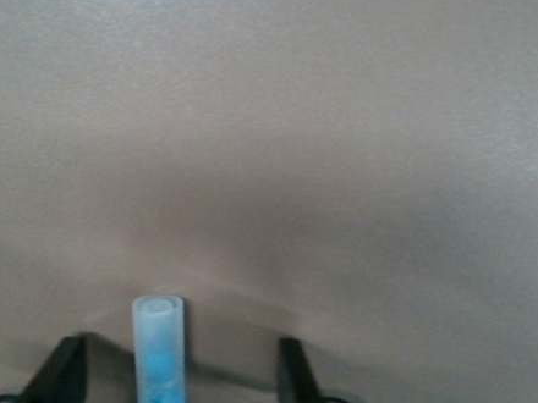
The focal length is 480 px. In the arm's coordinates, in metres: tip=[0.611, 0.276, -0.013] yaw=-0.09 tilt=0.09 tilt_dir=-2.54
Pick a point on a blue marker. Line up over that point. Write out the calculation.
Blue marker: at (162, 385)
Spot straight below the gripper: (185, 361)
Gap right in the picture ≈ -0.005 m
Gap up in the picture ≈ 0.002 m
Picture right, in the arm's axes = (cos(yaw), sin(yaw)) = (cos(-0.09), sin(-0.09)) = (0.996, -0.090)
Picture up, in the arm's axes = (-sin(yaw), cos(yaw)) = (0.090, 0.996)
Move = gap right · picture right + gap up · picture up = -0.005 · (0.996, -0.090) + 0.002 · (0.090, 0.996) = (-0.005, 0.002) m
Goal = tip + move = (0.611, 0.276) + (-0.005, 0.002) = (0.606, 0.278) m
Length of the move = √((-0.005)² + 0.002²) = 0.005 m
Lined up to begin with (within 0.02 m)? 0.005 < 0.02, so yes
